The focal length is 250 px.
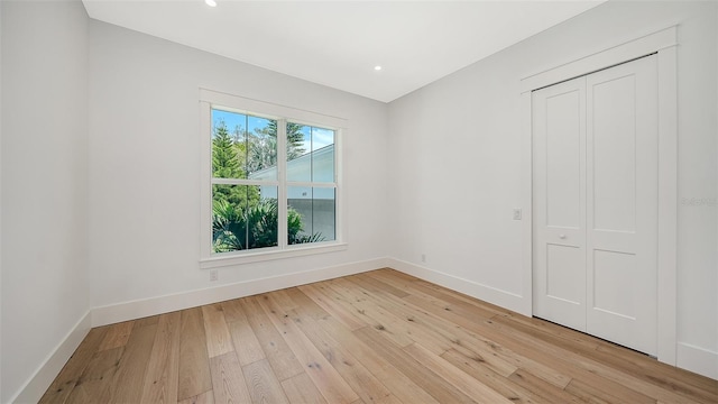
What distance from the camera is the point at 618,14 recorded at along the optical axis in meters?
1.97

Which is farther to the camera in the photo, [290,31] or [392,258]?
[392,258]

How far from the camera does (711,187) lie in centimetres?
163

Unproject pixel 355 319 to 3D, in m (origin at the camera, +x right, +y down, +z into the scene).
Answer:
(-0.04, 1.15, 2.44)

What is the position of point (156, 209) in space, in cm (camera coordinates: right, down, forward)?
(-203, 7, 251)

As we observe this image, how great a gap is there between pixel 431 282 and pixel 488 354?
5.20 ft

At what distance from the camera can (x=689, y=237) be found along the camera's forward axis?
170 centimetres

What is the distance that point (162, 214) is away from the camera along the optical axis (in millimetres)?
2535

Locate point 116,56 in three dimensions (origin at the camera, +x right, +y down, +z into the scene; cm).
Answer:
(-228, -137, 235)

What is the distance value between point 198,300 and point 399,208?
293 cm

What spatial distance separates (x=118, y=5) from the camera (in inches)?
82.7

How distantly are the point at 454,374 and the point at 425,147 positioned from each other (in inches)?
109

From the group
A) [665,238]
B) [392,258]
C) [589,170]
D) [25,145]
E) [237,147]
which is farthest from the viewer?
[392,258]

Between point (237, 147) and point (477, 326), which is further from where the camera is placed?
point (237, 147)

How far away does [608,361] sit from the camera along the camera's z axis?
1.79 metres

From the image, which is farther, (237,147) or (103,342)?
(237,147)

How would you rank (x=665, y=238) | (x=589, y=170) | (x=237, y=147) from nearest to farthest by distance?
1. (x=665, y=238)
2. (x=589, y=170)
3. (x=237, y=147)

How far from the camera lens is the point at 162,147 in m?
2.54

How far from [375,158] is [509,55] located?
2162 mm

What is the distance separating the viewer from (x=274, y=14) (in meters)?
2.19

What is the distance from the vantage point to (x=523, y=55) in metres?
2.55

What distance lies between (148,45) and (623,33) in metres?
4.20

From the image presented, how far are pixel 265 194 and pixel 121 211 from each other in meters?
1.38
